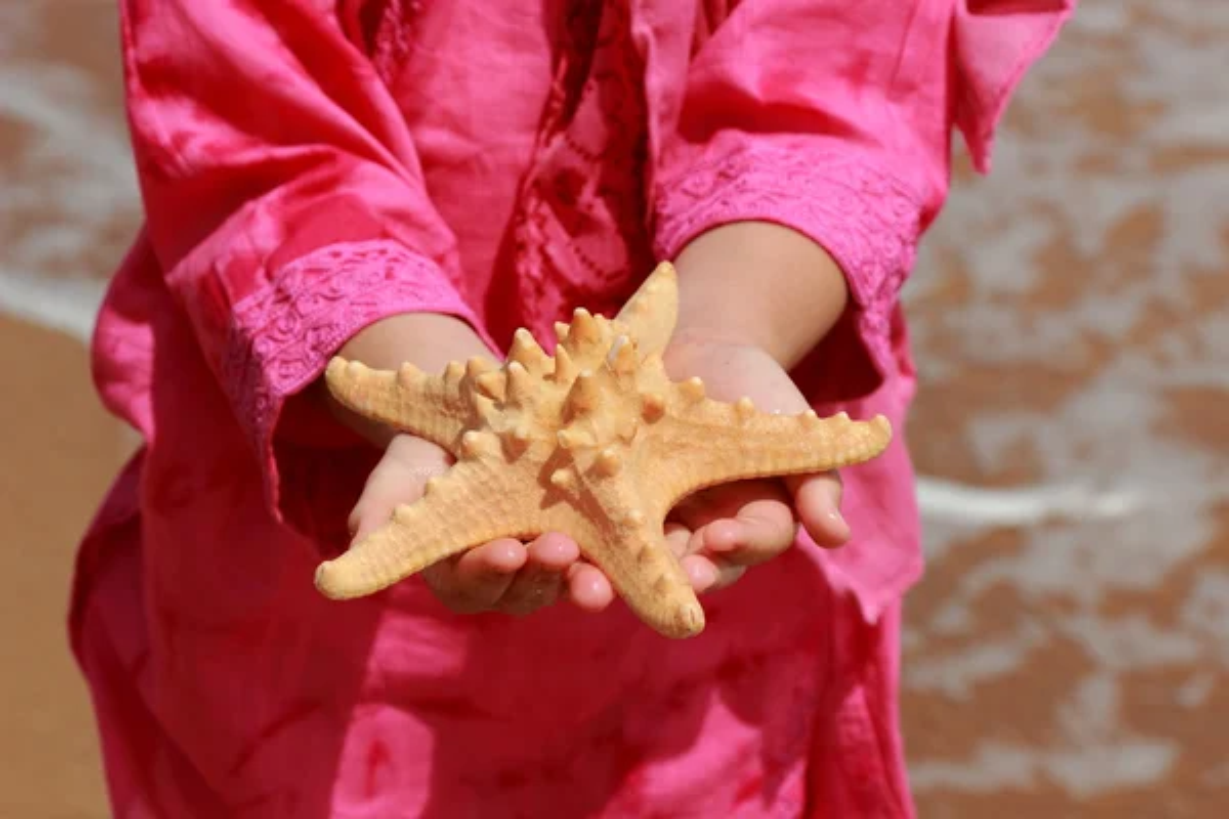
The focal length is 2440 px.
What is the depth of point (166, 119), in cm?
82.6
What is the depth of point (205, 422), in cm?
87.6
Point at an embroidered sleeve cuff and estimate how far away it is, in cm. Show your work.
Position in the image: (320, 328)
Endpoints: (232, 400), (414, 252)
Size in the image = sqrt((414 - 232)**2 + (400 - 252)**2) = 235 px
True size ~ 7.6 cm
Depth = focal length * true size / size in the image = 2440 * 7.6 / 235 = 78.9 cm
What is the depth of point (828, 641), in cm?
93.3
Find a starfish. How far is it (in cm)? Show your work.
Position in the image: (578, 451)
Endpoints: (320, 566), (885, 422)
Size in the image = sqrt((885 - 320)**2 + (566 - 422)**2) = 583 px
True size ~ 17.7 cm
Depth = focal length * true size / size in the image = 2440 * 17.7 / 583 = 74.1 cm
